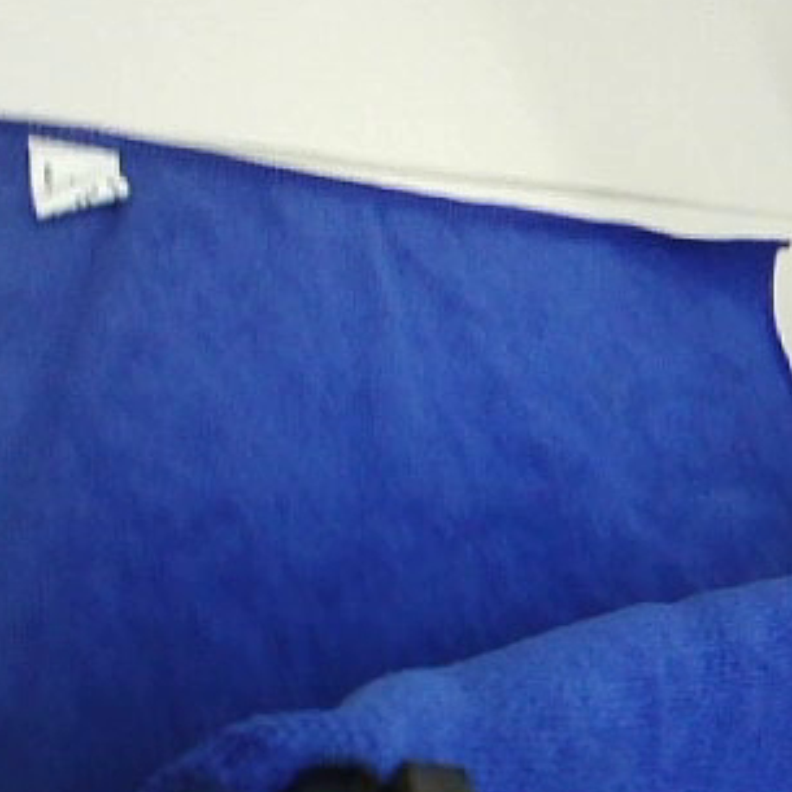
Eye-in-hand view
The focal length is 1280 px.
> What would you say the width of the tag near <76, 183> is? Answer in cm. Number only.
2.6
